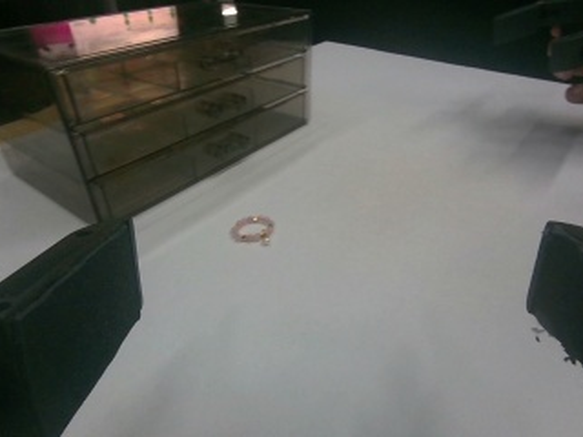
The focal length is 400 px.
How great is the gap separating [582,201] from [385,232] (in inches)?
6.51

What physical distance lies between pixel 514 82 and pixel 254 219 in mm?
457

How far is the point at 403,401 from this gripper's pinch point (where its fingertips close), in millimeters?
105

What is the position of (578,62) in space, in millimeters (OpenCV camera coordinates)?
(212, -115, 288)

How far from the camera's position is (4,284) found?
63 millimetres

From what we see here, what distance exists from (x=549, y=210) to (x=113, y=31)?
341 millimetres

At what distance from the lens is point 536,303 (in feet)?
0.275

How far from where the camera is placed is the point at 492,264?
9.51 inches

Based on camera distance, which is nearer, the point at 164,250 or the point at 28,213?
the point at 164,250

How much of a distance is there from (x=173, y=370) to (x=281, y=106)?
0.257 metres

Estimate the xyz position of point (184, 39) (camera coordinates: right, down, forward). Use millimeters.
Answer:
(-71, -120, 263)

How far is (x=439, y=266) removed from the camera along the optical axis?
0.240 metres

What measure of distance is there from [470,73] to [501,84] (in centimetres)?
5.7

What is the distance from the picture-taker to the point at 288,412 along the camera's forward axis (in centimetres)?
16.7

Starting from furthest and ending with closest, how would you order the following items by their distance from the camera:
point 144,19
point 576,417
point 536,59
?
point 536,59 → point 144,19 → point 576,417

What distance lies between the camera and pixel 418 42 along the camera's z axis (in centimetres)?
67.6

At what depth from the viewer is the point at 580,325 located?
7.4cm

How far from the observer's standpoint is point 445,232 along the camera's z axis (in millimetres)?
267

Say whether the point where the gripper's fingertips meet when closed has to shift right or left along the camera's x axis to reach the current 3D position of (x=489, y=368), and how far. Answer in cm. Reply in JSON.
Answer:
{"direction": "right", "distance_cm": 8.2}

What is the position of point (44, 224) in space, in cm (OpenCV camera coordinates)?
(-16.8, 0.4, 26.9)

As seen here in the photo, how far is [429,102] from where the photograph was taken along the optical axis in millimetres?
468

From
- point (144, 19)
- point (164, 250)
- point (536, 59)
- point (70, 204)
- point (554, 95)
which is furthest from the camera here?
point (536, 59)

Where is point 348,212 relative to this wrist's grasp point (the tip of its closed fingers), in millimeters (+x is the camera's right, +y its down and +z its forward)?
(30, -7, 175)

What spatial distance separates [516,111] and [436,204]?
0.777 ft

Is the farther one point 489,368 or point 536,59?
point 536,59

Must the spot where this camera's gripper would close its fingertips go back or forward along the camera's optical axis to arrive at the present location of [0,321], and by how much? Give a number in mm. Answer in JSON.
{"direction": "back", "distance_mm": 57}

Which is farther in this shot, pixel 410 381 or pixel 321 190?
pixel 321 190
